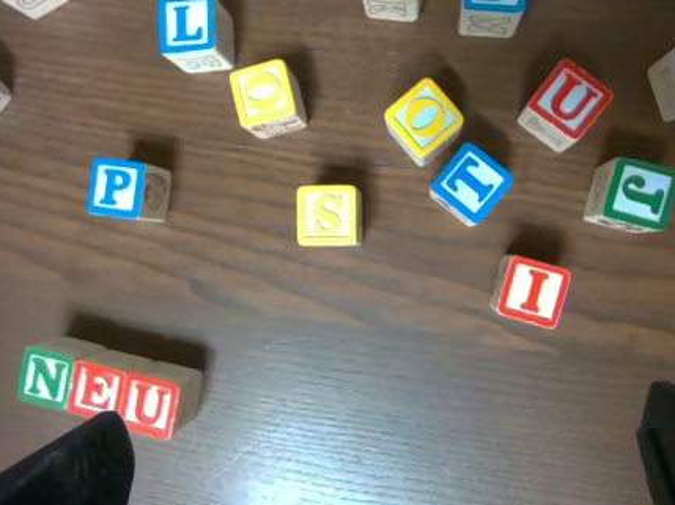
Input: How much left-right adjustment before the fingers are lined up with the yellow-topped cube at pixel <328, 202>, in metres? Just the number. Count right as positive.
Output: -0.022
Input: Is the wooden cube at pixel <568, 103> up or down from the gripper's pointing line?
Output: up
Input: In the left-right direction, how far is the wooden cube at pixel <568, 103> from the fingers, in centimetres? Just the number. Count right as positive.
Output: 9.5
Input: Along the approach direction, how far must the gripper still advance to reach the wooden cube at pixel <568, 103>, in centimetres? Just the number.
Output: 18.2
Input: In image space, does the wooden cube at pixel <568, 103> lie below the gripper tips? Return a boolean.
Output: false
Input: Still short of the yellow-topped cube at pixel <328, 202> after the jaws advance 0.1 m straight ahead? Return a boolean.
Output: true
